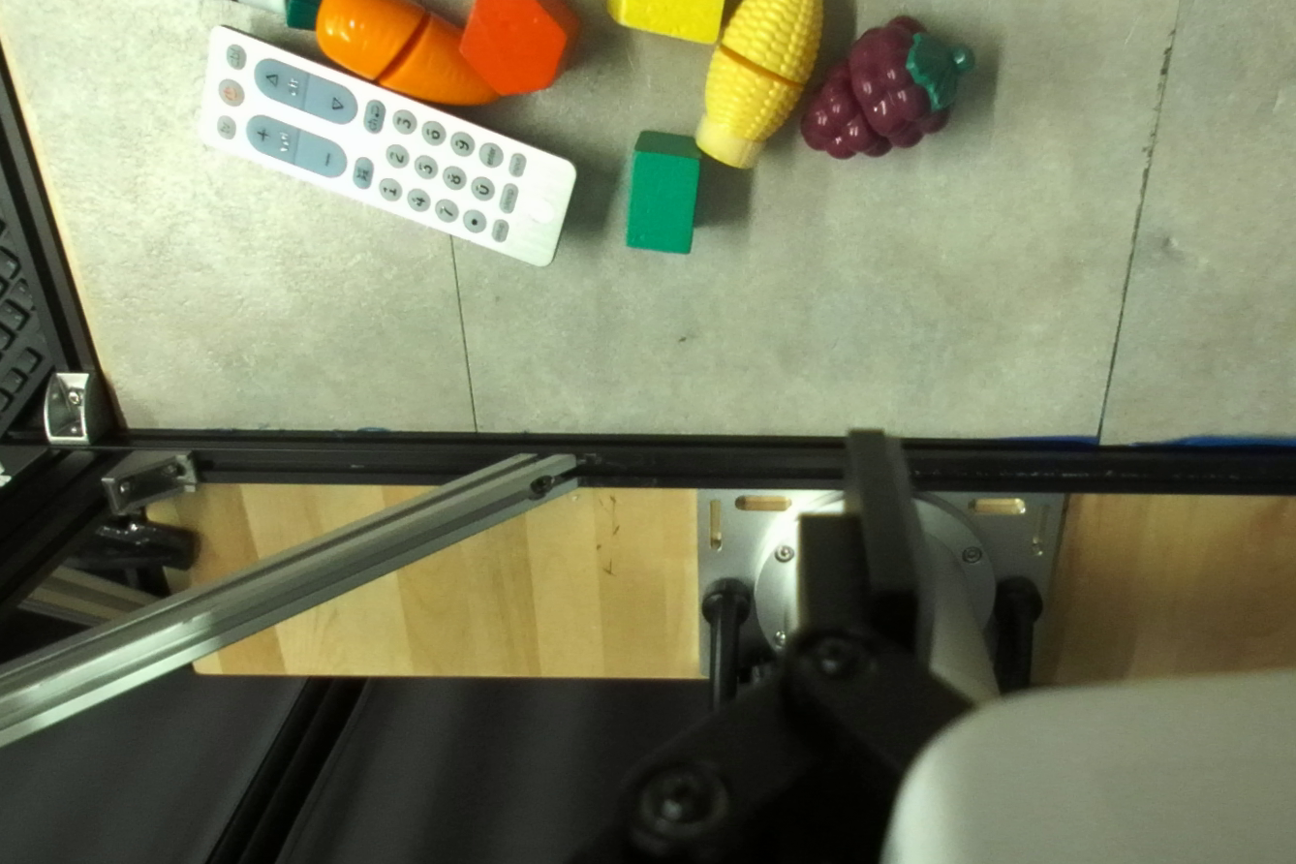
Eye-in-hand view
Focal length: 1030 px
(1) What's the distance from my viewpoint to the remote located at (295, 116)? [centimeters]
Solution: 41.7 centimeters.
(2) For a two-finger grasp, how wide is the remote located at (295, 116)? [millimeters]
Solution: 46 millimeters.
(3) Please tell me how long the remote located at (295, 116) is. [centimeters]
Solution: 14.9 centimeters.
